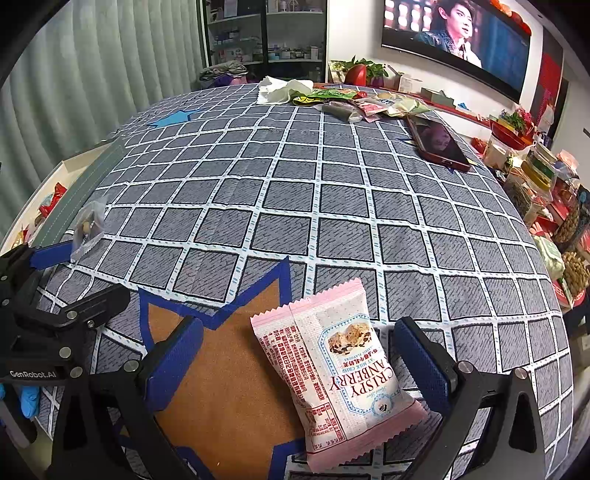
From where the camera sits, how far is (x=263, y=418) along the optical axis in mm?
79

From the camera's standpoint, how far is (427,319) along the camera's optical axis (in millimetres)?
105

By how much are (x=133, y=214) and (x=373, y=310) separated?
0.648ft

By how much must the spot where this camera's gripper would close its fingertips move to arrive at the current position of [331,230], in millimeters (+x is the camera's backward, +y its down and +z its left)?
(-15, -50, -21)

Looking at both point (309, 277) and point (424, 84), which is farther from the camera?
point (424, 84)

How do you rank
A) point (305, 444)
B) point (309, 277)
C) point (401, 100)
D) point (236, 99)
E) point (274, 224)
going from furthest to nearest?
point (236, 99) → point (401, 100) → point (274, 224) → point (309, 277) → point (305, 444)

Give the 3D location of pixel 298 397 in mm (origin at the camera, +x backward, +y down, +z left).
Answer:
(-75, 56, 0)

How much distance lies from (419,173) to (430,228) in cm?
7.8

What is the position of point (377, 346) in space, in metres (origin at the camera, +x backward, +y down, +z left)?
(-0.083, 0.038, -0.033)

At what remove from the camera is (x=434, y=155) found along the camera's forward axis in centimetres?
20.7

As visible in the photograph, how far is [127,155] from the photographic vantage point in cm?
24.2

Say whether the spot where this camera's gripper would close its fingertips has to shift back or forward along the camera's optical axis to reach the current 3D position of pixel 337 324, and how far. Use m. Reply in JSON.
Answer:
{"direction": "back", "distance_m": 0.039}

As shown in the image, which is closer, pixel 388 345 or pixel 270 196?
pixel 388 345

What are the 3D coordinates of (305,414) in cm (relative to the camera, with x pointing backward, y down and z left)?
(-7.3, 6.4, -0.3)

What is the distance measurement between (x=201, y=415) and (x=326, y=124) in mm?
309

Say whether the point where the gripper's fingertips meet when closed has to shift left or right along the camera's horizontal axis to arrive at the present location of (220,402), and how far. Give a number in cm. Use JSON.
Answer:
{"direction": "left", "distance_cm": 3.6}

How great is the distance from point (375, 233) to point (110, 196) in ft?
0.858

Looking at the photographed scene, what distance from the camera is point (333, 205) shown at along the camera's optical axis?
158mm

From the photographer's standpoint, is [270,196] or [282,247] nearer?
[282,247]

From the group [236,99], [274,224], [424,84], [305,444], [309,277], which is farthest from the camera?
[424,84]

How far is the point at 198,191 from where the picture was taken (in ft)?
0.561

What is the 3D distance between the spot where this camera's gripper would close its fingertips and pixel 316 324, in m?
0.038

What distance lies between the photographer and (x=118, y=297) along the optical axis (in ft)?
0.331

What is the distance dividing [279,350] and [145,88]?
4.021ft

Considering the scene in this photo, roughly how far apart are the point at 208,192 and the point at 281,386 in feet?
0.491

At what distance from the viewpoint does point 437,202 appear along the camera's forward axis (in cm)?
16.2

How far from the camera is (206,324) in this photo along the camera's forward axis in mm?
105
